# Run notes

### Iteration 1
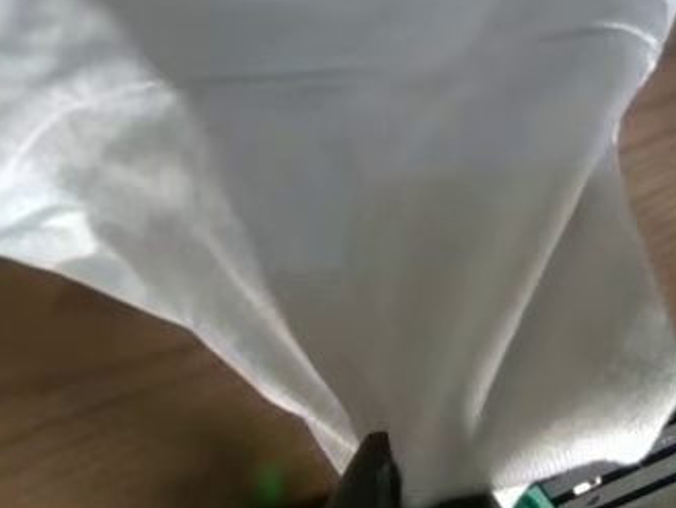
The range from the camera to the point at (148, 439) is 12 in.

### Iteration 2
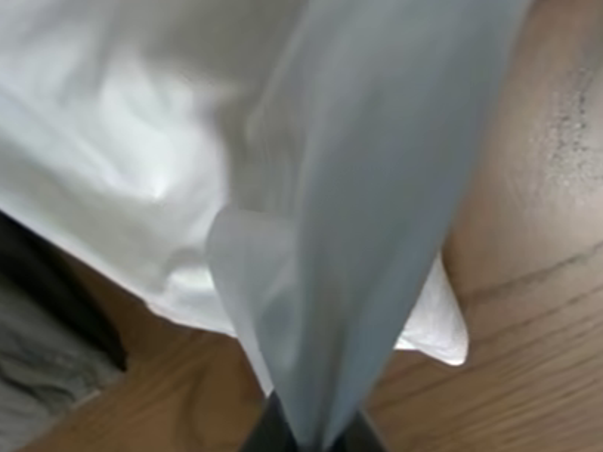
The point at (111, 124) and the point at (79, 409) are 10 in apart.
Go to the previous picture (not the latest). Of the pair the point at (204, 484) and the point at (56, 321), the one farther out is the point at (204, 484).
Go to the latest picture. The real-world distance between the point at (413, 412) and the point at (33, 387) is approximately 8 in.
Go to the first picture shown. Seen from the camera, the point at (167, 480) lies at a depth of 13 in.
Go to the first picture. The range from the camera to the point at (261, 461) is 13 in.
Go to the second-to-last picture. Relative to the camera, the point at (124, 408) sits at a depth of 12 in.
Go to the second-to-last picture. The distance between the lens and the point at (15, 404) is 12 in.
